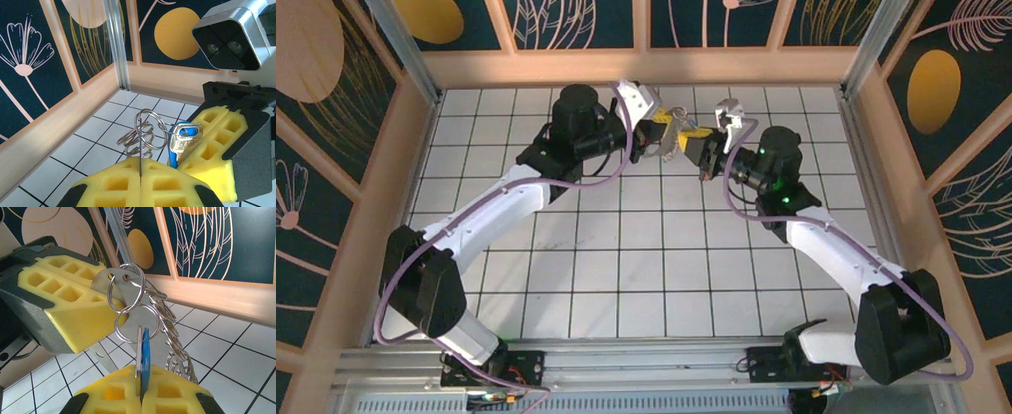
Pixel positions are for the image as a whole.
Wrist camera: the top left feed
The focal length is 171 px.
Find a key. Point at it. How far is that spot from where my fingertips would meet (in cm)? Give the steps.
Where the fingertips would meet: pixel (139, 166), depth ≈ 9.4 cm
Key: pixel (184, 142), depth ≈ 11.2 cm
Ahead = object depth − fingertip depth = 11.2 − 9.4 = 1.8 cm
Right of the fingertips ≈ 3.0 cm
Down from the fingertips ≈ -0.9 cm
Straight-line distance = √(ahead² + right² + down²) = √(1.8² + 3.0² + (-0.9)²) = 3.6 cm
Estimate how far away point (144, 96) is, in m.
0.716
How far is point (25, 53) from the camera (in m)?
0.421
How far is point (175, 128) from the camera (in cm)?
10.9
